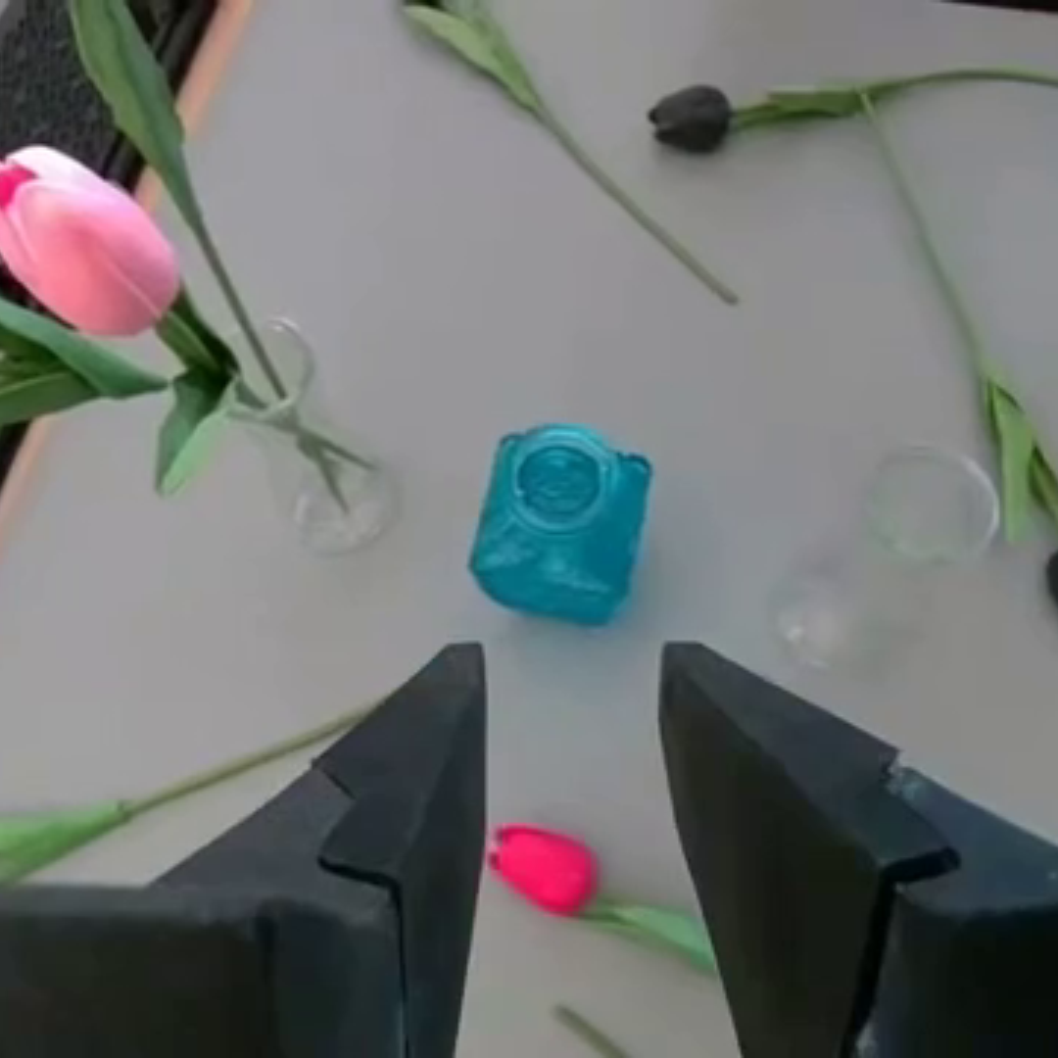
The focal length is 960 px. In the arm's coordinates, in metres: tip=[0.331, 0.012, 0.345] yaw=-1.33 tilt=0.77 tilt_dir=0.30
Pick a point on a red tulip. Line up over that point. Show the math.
Red tulip: at (542, 862)
Going straight down, the gripper lands at: (559, 893)
Gap right in the picture ≈ -0.006 m
Gap up in the picture ≈ 0.013 m
Picture right, in the arm's axes = (cos(yaw), sin(yaw)) = (cos(-1.33), sin(-1.33)) = (0.238, -0.971)
Picture up, in the arm's axes = (-sin(yaw), cos(yaw)) = (0.971, 0.238)
Move = gap right × picture right + gap up × picture up = -0.006 × (0.238, -0.971) + 0.013 × (0.971, 0.238) = (0.011, 0.009) m
Target = tip + move = (0.331, 0.012) + (0.011, 0.009) = (0.342, 0.021) m
Length of the move = √(0.011² + 0.009²) = 0.014 m
Already lined up (within 0.02 m)? 0.014 < 0.02, so yes
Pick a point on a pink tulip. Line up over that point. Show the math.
Pink tulip: at (77, 239)
Going straight down, the gripper lands at: (559, 893)
Gap right in the picture ≈ -0.090 m
Gap up in the picture ≈ 0.101 m
Picture right, in the arm's axes = (cos(yaw), sin(yaw)) = (cos(-1.33), sin(-1.33)) = (0.238, -0.971)
Picture up, in the arm's axes = (-sin(yaw), cos(yaw)) = (0.971, 0.238)
Move = gap right × picture right + gap up × picture up = -0.090 × (0.238, -0.971) + 0.101 × (0.971, 0.238) = (0.077, 0.111) m
Target = tip + move = (0.331, 0.012) + (0.077, 0.111) = (0.408, 0.123) m
Length of the move = √(0.077² + 0.111²) = 0.135 m
Already lined up (within 0.02 m)? 0.135 ≥ 0.02, so no
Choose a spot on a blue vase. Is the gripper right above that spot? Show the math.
Blue vase: at (568, 498)
Going straight down, the gripper lands at: (559, 893)
Gap right in the picture ≈ 0.009 m
Gap up in the picture ≈ 0.136 m
Picture right, in the arm's axes = (cos(yaw), sin(yaw)) = (cos(-1.33), sin(-1.33)) = (0.238, -0.971)
Picture up, in the arm's axes = (-sin(yaw), cos(yaw)) = (0.971, 0.238)
Move = gap right × picture right + gap up × picture up = 0.009 × (0.238, -0.971) + 0.136 × (0.971, 0.238) = (0.134, 0.024) m
Target = tip + move = (0.331, 0.012) + (0.134, 0.024) = (0.465, 0.036) m
Length of the move = √(0.134² + 0.024²) = 0.136 m
Lined up (within 0.02 m)? 0.136 ≥ 0.02, so no
